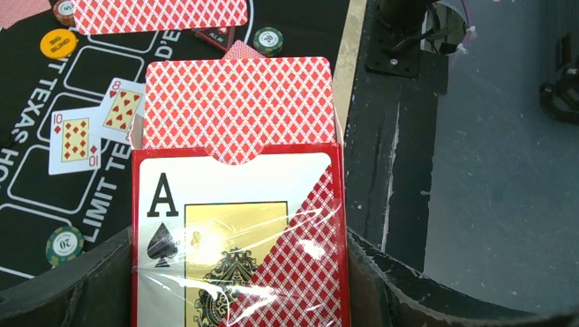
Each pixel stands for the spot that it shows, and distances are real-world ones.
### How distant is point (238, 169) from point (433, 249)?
388 mm.

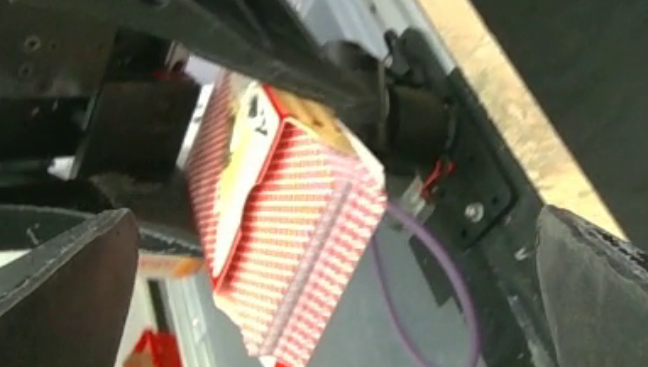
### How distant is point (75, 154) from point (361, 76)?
266 mm.

